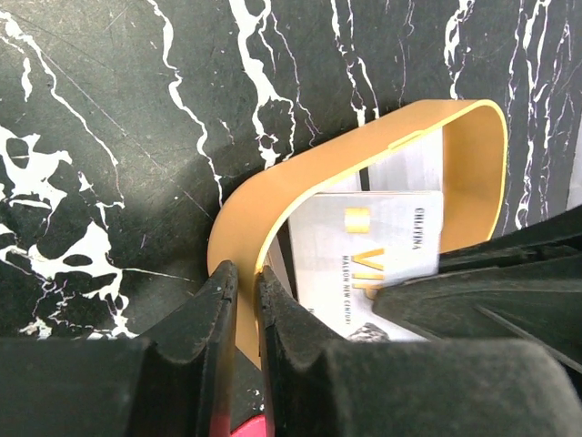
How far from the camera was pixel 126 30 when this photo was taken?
0.129 meters

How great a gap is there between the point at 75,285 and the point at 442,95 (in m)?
0.241

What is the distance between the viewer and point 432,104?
0.716ft

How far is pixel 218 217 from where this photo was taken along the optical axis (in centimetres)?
16.2

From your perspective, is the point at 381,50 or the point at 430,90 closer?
the point at 381,50

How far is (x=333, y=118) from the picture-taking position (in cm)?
20.5

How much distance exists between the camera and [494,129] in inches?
9.02

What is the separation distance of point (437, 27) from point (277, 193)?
0.165m

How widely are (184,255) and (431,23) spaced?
0.195m

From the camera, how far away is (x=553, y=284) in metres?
0.136

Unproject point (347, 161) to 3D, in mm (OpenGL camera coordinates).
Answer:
(23, 24, -168)

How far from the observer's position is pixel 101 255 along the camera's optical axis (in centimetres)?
14.3

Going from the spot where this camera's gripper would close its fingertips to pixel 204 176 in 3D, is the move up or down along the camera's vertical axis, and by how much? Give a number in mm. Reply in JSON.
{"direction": "up", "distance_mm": 37}

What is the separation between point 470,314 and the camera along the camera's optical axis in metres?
0.153

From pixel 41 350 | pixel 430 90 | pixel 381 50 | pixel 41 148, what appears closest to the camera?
pixel 41 350

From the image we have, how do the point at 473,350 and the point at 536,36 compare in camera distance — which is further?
the point at 536,36

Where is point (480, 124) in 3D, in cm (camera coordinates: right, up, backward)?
(10.6, 5.3, -23.1)

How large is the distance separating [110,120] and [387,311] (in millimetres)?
129

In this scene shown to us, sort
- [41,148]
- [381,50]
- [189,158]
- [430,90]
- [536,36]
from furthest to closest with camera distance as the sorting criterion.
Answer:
[536,36] → [430,90] → [381,50] → [189,158] → [41,148]

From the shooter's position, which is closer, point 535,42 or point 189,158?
point 189,158

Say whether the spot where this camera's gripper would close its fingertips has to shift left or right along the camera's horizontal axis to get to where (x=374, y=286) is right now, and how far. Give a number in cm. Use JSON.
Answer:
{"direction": "right", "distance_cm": 5.1}

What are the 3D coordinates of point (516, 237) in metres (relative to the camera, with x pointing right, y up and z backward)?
(0.084, -0.007, -0.155)

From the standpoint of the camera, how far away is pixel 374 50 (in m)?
0.212

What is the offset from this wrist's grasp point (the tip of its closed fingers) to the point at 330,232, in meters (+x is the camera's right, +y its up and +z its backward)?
(0.033, 0.013, -0.015)

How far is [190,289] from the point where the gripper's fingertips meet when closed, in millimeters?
40

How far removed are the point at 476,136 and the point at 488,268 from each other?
11.4cm

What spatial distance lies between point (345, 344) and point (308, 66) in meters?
0.172
